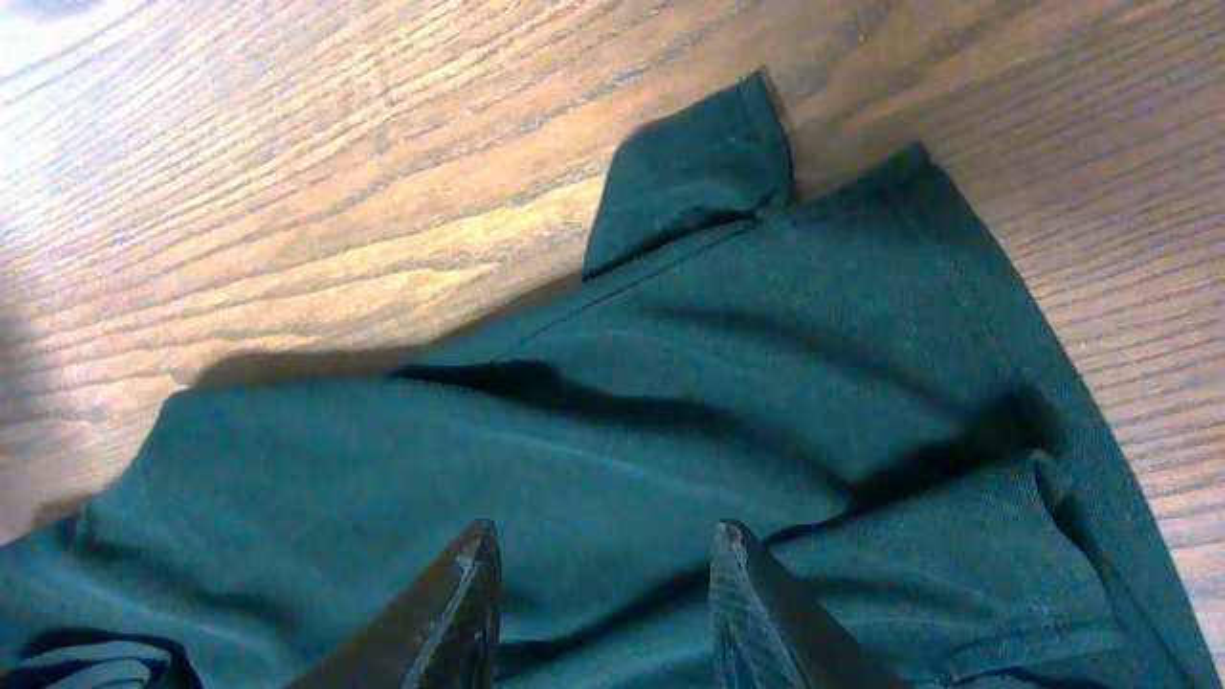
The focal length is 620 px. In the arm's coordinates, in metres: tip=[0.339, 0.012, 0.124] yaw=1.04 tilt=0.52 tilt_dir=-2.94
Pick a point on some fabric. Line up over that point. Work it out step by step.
Fabric: pixel (793, 374)
Spot straight below the gripper: (743, 426)
Gap right in the picture: about 0.017 m
Gap up in the picture: about 0.019 m
Picture right, in the arm's axes = (cos(yaw), sin(yaw)) = (cos(1.04), sin(1.04)) = (0.506, 0.862)
Picture up, in the arm's axes = (-sin(yaw), cos(yaw)) = (-0.862, 0.506)
Move = gap right * picture right + gap up * picture up = 0.017 * (0.506, 0.862) + 0.019 * (-0.862, 0.506) = (-0.008, 0.024) m
Target = tip + move = (0.339, 0.012) + (-0.008, 0.024) = (0.331, 0.036) m
Distance to move = sqrt((-0.008)^2 + 0.024^2) = 0.025 m
Lined up already (within 0.02 m)? 0.025 >= 0.02, so no
